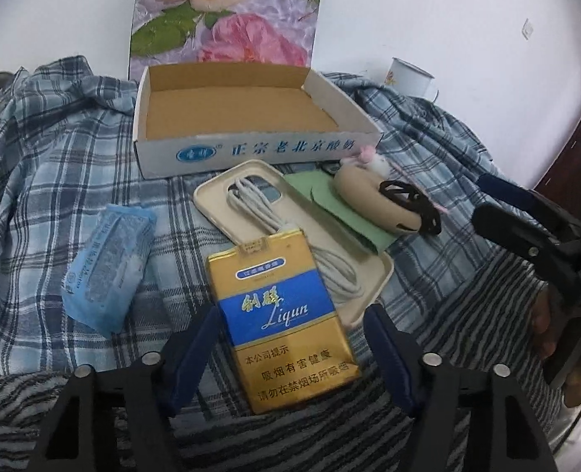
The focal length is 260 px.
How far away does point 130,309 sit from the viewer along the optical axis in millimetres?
126

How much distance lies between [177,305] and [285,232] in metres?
0.07

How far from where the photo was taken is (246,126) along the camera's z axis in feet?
0.85

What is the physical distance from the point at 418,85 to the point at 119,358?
2.066 feet

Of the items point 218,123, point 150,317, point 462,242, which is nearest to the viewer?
point 150,317

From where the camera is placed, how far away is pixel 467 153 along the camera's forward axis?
1.095ft

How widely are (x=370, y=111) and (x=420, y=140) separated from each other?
3.44 inches

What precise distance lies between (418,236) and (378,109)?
0.24 meters

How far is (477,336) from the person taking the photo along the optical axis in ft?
0.46

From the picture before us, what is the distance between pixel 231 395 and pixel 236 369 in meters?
0.01

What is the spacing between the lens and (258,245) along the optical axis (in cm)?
13.7

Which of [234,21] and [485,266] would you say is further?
[234,21]

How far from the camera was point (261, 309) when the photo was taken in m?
0.12

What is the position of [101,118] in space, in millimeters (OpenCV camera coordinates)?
(-218, -136, 213)

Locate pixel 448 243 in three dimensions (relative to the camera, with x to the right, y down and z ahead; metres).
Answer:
(0.154, 0.007, 0.217)

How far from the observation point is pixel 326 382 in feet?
0.34

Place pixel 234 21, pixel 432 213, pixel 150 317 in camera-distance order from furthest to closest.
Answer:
pixel 234 21 > pixel 432 213 > pixel 150 317

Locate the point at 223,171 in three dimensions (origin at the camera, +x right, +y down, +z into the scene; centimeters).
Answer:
(-5.8, -5.5, 21.1)

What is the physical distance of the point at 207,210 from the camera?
0.557 feet

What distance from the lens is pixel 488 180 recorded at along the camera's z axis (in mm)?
170

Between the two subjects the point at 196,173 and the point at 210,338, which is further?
the point at 196,173

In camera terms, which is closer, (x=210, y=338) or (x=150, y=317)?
(x=210, y=338)

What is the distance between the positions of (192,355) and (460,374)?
89 millimetres
